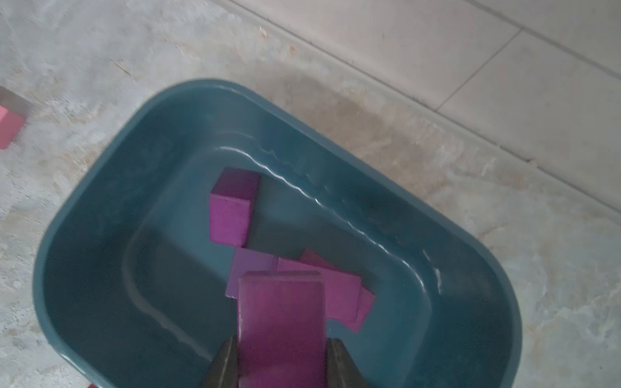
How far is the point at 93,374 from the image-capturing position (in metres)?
0.121

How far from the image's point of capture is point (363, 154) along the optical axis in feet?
0.758

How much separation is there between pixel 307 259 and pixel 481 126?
0.185 m

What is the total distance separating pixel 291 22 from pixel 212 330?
0.242 meters

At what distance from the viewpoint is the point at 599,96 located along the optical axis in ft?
0.601

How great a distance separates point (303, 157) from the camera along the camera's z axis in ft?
0.610

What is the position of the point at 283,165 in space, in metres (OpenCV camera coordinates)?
(-0.022, -0.021, 0.212)

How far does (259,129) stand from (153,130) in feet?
0.225

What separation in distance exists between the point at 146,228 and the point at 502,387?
0.237 metres

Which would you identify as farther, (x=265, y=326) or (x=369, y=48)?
(x=369, y=48)

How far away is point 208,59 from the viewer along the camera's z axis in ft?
0.758

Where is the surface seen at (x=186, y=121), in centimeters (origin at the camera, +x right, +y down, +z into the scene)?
(-8.6, -4.7, 17.6)

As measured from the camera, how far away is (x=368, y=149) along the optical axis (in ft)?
0.763

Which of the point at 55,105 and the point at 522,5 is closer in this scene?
the point at 522,5

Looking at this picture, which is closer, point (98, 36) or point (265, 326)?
point (265, 326)

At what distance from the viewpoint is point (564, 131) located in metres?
0.215

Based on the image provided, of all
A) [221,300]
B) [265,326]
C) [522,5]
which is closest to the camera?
[265,326]

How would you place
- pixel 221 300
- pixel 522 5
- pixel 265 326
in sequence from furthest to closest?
1. pixel 221 300
2. pixel 522 5
3. pixel 265 326

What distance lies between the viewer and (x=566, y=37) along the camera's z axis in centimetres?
16.2

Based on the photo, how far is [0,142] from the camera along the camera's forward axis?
7.43 inches

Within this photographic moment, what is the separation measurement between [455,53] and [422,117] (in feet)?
0.189

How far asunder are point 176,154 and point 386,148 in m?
0.172

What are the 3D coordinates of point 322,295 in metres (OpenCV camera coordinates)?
(0.003, 0.029, 0.081)
